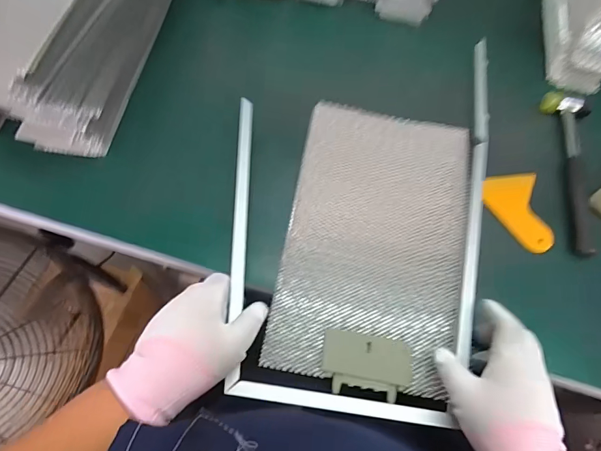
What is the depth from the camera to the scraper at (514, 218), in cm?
45.9
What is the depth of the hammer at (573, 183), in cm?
47.2
